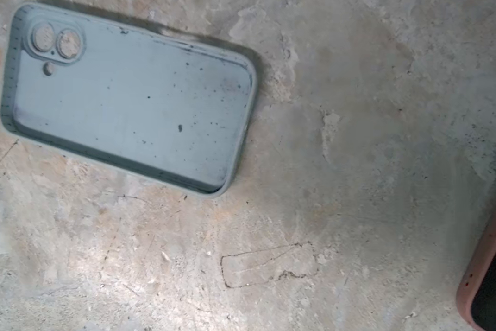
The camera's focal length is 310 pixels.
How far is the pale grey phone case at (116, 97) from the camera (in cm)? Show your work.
Real size ≈ 15.4 cm
Opposite edges: (4, 69), (246, 130)
Apparent size = √((246 − 4)² + (130 − 69)²) = 250 px
Distance = focal length × real size / apparent size = 310 × 15.4 / 250 = 19.1 cm
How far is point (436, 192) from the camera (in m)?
0.16
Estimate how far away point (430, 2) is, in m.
0.15
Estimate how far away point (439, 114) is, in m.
0.16
